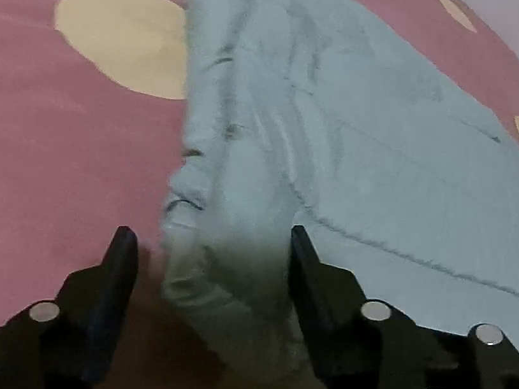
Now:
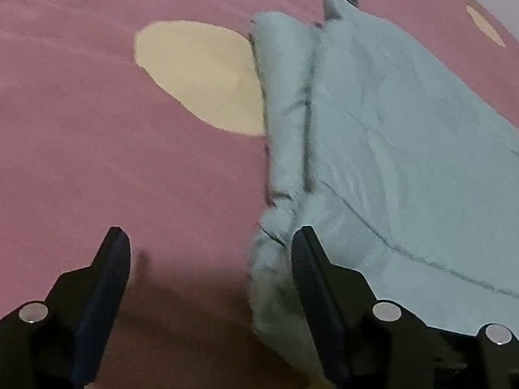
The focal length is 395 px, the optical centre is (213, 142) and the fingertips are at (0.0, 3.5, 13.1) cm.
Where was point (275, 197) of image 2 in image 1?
[186, 155]
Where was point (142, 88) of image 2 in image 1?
[56, 51]
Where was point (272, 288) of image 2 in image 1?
[185, 260]
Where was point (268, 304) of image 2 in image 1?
[180, 279]
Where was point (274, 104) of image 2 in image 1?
[195, 63]
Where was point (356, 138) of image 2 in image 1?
[284, 96]
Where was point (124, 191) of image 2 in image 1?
[21, 154]
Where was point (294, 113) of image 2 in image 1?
[214, 69]
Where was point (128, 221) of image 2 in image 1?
[21, 187]
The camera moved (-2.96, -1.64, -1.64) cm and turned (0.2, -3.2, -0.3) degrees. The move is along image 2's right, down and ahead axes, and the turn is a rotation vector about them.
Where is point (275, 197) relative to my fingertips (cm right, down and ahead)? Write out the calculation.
Same point in image 1: (186, 155)
Lens distortion: small
Corrected for the turn = (186, 155) rotated by (-0.2, 3.2, 0.3) degrees = (208, 156)
Parallax in x = 208 - 275 = -67 px
Pixels from centre = 208 - 213 = -5 px
Depth = (focal length * move right - pixels from centre * move ahead) / parallax = (395 * (-2.96) - (-5) * (-1.64)) / (-67) = (-1169.2 - 8.2) / (-67) = -1177.4 / (-67) = 17.6 cm
Right of the camera = (x - centre x) * depth / focal length = (275 - 213) * 17.6 / 395 = 2.8 cm
Down from the camera = (y - centre y) * depth / focal length = (197 - 142) * 17.6 / 395 = 2.5 cm
Offset = (right, down, depth) - fingertips = (2.8, 2.5, 17.6) - (0.0, 3.5, 13.1) = (2.8, -1.0, 4.5) cm
Between the fingers? no
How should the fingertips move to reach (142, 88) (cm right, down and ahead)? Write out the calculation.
Same point in image 1: (56, 51)
Lens distortion: too large to triangulate
Estimated depth ≈ 20.0 cm
Right of the camera = (x - centre x) * depth / focal length = (142 - 213) * 20.0 / 395 = -3.6 cm
Down from the camera = (y - centre y) * depth / focal length = (88 - 142) * 20.0 / 395 = -2.7 cm
Offset = (right, down, depth) - fingertips = (-3.6, -2.7, 20.0) - (0.0, 3.5, 13.1) = (-3.6, -6.2, 6.9) cm
Between the fingers? no
